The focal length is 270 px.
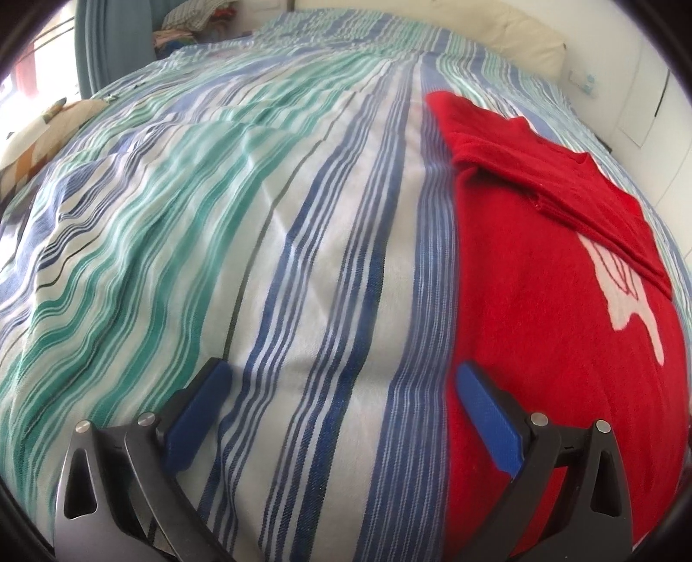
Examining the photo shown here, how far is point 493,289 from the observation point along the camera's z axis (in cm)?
10.8

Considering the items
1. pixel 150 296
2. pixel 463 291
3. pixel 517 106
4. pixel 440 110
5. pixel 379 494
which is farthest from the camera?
pixel 517 106

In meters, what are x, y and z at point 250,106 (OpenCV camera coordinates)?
(-0.086, -0.168, 0.197)

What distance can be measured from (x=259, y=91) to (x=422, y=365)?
0.300 metres

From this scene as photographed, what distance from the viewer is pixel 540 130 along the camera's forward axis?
0.286m

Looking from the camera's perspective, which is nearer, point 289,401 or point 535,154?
point 289,401

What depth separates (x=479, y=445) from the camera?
0.241 feet

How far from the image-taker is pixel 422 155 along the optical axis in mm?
171

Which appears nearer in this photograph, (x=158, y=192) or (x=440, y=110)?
(x=158, y=192)

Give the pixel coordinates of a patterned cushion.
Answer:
(39, 134)

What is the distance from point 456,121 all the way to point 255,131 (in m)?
0.171

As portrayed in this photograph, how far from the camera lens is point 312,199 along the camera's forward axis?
0.127 meters

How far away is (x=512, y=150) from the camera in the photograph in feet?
0.633

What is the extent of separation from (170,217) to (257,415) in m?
0.105

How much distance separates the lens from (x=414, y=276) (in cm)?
11.0

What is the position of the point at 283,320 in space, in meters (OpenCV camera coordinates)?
(-0.021, 0.011, 0.090)

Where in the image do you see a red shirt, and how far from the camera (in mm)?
(549, 276), 115 mm

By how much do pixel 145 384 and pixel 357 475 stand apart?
0.076m

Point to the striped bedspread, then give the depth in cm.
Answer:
(259, 241), 10.8 cm

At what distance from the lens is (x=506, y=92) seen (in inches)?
21.83
